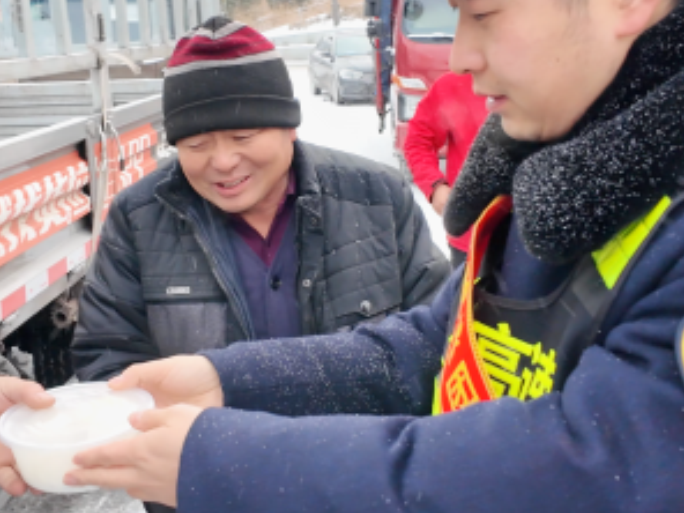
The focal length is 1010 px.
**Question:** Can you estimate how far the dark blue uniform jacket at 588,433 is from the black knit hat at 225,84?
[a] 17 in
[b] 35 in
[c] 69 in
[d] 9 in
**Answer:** b

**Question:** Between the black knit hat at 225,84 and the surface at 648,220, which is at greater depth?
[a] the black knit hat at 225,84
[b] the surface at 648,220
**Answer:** a

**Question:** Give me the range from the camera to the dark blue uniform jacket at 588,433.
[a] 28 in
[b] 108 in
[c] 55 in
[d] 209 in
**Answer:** a

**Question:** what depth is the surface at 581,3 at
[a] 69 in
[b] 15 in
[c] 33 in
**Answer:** c

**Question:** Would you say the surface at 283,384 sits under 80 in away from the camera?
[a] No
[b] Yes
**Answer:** b

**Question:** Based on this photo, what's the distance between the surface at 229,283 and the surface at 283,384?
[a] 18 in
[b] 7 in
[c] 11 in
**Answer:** c

